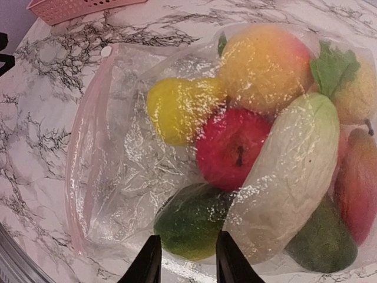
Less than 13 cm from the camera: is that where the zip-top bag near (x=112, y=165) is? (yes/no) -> no
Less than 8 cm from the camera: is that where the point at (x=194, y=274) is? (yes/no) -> no
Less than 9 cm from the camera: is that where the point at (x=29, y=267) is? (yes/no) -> no
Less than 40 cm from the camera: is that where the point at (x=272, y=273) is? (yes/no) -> yes
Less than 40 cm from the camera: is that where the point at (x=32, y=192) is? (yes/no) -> yes
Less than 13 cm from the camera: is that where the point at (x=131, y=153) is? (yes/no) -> no
